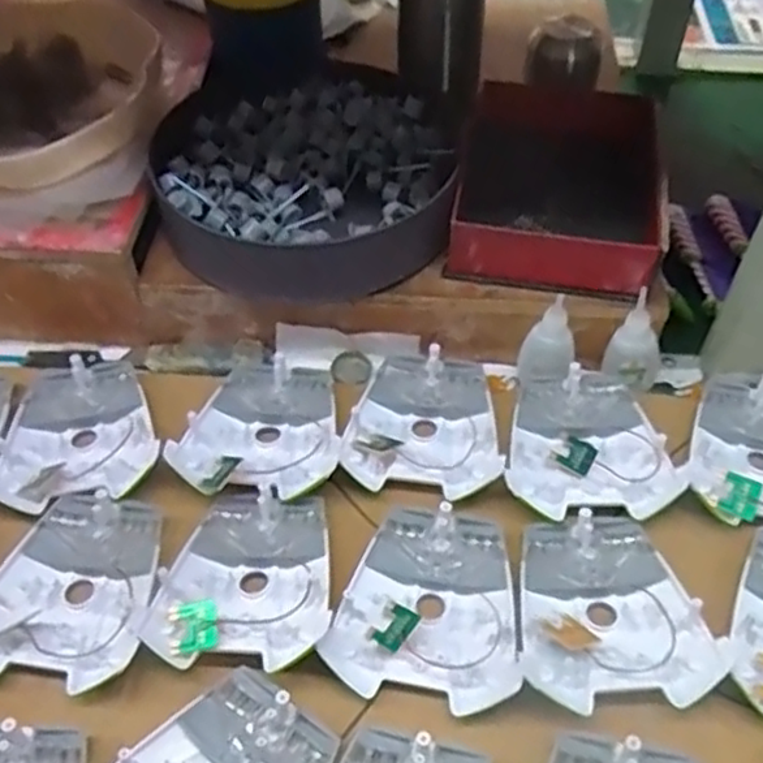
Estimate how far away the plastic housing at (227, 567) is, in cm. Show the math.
Opposite edges: (145, 615), (331, 615)
Physical span ≈ 10.3 cm
Span in the image = 331 − 145 = 186 px
Focal length ≈ 820 px
Depth = focal length × physical span / span in the image = 820 × 10.3 / 186 = 45.4 cm
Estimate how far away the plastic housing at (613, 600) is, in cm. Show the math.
Opposite edges: (520, 643), (728, 643)
Physical span ≈ 11.0 cm
Span in the image = 728 − 520 = 208 px
Depth = focal length × physical span / span in the image = 820 × 11.0 / 208 = 43.4 cm
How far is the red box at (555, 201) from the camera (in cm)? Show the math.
Opposite edges: (457, 191), (667, 191)
Physical span ≈ 15.2 cm
Span in the image = 667 − 457 = 210 px
Depth = focal length × physical span / span in the image = 820 × 15.2 / 210 = 59.4 cm
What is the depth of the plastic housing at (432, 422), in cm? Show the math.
Opposite edges: (339, 460), (504, 460)
Physical span ≈ 10.6 cm
Span in the image = 504 − 339 = 165 px
Depth = focal length × physical span / span in the image = 820 × 10.6 / 165 = 52.7 cm
